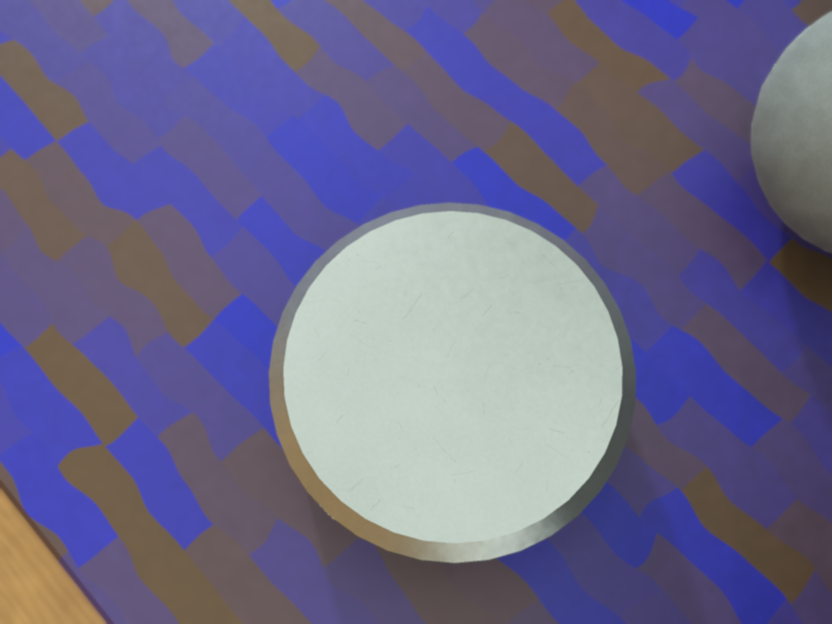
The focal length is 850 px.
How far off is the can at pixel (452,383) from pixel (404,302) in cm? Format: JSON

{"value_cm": 2.2}

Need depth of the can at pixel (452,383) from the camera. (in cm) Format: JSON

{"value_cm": 19.1}

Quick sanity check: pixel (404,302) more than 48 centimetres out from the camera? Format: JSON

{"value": false}

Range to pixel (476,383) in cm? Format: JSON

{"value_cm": 19.1}

